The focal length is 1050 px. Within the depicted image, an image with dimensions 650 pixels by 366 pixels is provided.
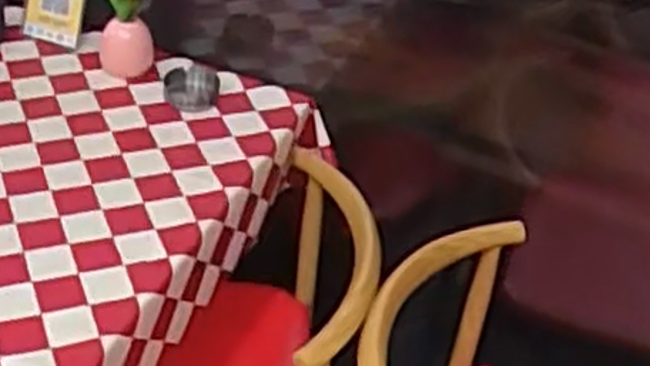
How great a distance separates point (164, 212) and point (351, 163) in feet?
1.543

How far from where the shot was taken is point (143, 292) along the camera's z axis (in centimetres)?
114.0

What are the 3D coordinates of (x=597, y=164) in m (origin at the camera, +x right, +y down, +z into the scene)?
(0.467, -0.032, 1.845)

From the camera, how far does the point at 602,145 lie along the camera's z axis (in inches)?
70.61

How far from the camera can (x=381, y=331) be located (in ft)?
3.978

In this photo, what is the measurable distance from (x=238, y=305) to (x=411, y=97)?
42.3cm

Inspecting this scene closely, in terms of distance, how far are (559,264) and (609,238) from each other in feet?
0.289

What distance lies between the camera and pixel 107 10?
1.385m

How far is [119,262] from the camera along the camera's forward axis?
46.23 inches

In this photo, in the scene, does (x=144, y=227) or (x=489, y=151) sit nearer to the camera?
(x=144, y=227)

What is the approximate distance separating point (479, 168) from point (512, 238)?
21.9 centimetres

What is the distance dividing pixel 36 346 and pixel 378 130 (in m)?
0.709

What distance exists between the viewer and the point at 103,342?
1077mm

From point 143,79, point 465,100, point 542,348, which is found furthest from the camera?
point 542,348

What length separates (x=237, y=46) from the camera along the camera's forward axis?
5.143 ft

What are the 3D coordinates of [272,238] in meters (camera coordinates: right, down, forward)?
(-0.082, 0.087, 1.647)

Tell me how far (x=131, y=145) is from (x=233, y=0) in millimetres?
358

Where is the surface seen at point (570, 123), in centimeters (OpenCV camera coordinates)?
(39.7, -9.7, 173.5)

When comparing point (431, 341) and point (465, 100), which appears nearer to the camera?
point (465, 100)

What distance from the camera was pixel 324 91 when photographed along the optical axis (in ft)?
5.104

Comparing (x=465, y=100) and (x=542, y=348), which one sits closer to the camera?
(x=465, y=100)

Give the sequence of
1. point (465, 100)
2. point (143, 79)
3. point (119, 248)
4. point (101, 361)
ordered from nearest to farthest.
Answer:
point (101, 361) → point (119, 248) → point (143, 79) → point (465, 100)

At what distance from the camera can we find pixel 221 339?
1.678 metres
